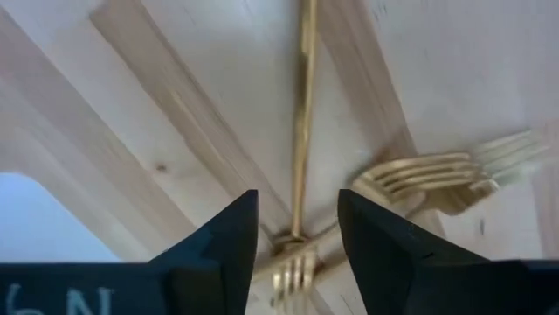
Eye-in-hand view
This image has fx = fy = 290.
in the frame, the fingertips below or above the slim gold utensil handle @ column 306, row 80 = below
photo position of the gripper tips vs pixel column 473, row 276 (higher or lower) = higher
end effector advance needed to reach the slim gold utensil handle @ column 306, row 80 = 2.9 centimeters
